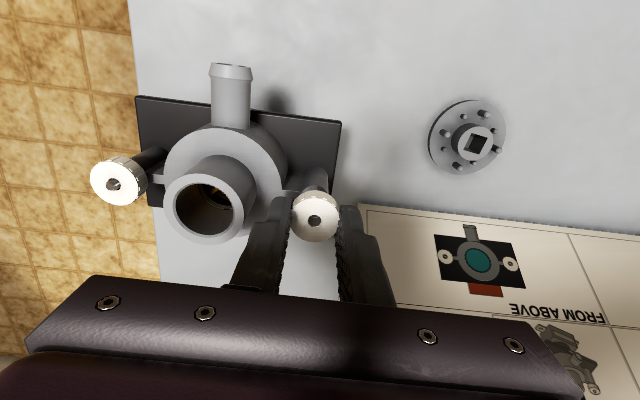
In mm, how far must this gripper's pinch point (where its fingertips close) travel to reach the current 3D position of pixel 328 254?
171

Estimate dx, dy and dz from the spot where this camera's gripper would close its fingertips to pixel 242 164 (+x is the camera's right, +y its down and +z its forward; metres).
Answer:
(-0.041, -0.030, 0.010)

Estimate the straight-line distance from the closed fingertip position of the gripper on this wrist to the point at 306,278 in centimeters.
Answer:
19.4

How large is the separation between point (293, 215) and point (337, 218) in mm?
22

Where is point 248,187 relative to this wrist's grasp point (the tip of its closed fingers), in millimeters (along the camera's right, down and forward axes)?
(-36, -16, 1)

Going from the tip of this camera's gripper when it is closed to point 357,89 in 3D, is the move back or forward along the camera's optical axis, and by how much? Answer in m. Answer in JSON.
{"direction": "forward", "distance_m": 0.094}

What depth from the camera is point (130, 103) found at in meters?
0.997

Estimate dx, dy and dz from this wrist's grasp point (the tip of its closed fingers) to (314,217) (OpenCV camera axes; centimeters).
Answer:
(0.0, 0.0, 0.2)

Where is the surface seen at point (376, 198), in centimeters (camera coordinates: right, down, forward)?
(5.6, -0.1, 29.9)

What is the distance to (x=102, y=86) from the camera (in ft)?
3.202

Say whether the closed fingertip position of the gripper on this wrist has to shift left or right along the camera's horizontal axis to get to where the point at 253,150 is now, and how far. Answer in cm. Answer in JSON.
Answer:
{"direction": "left", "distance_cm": 3.5}

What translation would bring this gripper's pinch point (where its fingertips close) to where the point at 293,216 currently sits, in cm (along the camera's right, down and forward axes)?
(-1.0, -0.1, -1.0)

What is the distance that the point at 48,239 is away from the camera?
1219mm

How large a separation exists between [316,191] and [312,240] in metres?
0.026

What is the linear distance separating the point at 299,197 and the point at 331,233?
0.025 meters

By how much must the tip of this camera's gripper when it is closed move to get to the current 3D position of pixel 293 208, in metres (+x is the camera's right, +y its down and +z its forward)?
(-0.010, -0.005, -0.012)

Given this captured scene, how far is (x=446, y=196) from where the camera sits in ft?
0.976

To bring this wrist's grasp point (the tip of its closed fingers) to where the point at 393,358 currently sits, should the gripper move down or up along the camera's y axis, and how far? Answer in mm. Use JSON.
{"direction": "down", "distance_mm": 24}

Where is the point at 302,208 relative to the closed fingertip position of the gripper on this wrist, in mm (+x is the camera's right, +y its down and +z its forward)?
(-6, -5, -12)

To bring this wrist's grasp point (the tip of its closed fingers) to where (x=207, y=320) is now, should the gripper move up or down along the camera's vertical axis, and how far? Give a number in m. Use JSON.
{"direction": "down", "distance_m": 0.017}
